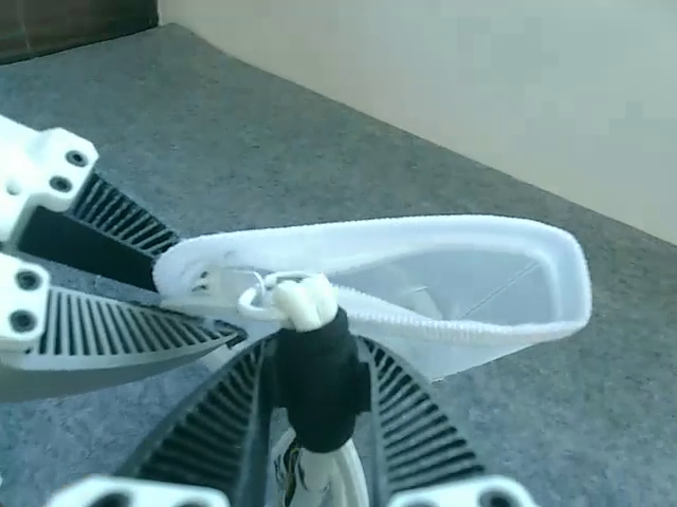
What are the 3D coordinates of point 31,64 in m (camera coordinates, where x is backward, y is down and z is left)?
(-0.601, -0.239, 0.405)

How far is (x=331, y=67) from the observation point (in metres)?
0.62

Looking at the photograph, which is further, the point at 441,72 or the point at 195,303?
the point at 441,72

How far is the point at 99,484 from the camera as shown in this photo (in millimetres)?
71

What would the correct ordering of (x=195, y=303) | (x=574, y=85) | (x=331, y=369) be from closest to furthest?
(x=331, y=369) → (x=195, y=303) → (x=574, y=85)

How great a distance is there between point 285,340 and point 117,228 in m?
0.07

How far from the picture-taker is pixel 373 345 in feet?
0.38

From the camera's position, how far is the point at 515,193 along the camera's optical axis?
20.08 inches

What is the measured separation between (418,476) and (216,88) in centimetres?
61.0

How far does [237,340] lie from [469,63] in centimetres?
45.7

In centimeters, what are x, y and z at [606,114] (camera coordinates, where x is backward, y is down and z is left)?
(-46.3, -13.5, -24.6)

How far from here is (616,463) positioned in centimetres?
30.3

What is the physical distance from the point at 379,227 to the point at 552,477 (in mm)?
239

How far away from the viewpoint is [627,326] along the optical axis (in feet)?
1.27

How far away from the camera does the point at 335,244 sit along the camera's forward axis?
137mm

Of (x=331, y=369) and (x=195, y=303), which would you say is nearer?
(x=331, y=369)

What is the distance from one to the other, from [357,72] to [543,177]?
0.854 ft

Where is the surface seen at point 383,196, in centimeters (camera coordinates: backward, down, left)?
(-47.9, -5.7, -3.2)

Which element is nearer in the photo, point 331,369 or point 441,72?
point 331,369

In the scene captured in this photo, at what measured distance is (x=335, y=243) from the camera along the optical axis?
13.7 cm

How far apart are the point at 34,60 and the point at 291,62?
327mm

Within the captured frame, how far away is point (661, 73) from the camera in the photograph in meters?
0.42

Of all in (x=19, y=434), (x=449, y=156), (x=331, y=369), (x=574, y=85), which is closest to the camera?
(x=331, y=369)
